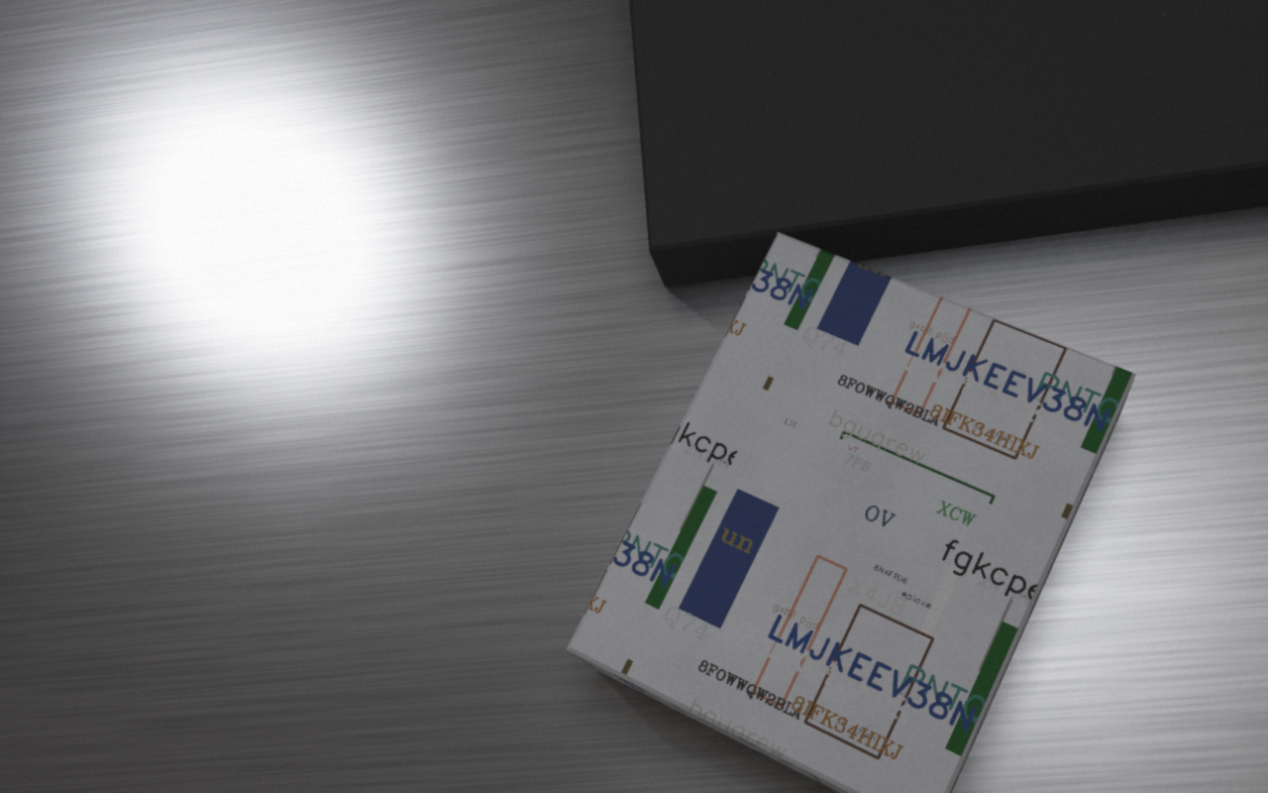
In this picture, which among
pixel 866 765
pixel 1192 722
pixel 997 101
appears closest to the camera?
pixel 866 765

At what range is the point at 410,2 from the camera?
0.393 metres

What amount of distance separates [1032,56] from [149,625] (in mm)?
232

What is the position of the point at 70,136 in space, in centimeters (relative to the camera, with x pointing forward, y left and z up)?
(39.9, 14.3, 6.6)

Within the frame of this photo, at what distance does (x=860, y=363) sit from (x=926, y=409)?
1.6cm

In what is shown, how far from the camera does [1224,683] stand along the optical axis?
1.018ft

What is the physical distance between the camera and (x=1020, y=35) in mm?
335

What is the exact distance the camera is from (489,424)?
1.165 feet

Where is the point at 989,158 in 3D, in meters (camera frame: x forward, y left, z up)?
(0.328, -0.074, 0.050)

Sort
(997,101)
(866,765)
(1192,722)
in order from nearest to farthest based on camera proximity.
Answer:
1. (866,765)
2. (1192,722)
3. (997,101)

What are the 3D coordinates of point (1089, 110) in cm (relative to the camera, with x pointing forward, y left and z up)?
(32.7, -9.5, 6.0)

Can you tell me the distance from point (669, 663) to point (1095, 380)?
9.9 cm

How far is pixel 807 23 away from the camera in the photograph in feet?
1.133

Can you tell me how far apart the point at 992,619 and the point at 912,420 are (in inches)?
1.62

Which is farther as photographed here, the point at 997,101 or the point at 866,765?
the point at 997,101

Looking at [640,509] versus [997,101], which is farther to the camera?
[997,101]

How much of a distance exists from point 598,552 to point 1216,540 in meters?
0.128

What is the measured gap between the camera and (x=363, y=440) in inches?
14.16

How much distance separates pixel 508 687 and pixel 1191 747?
13.9 centimetres

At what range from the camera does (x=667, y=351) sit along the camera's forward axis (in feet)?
1.157

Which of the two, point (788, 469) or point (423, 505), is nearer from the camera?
point (788, 469)

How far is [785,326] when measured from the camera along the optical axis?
0.318m

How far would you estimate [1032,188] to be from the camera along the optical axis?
32.4 centimetres
